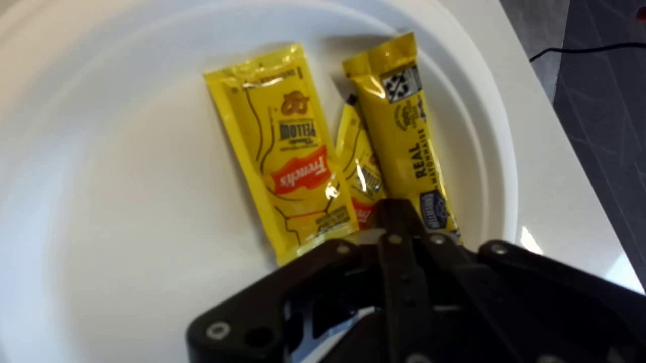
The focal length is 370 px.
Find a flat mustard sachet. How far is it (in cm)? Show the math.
Pixel: (282, 151)
Endpoints: (241, 170), (329, 135)
Size in the image = √((329 − 241)² + (170 − 135)²) = 95 px
Physical size ≈ 3.8 cm
Depth = focal length × physical size / size in the image = 370 × 3.8 / 95 = 14.8 cm
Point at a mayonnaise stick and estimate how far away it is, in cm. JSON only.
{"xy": [403, 130], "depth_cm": 15.6}
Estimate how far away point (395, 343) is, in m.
0.073
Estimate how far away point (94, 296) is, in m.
0.134
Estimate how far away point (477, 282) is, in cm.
9.6
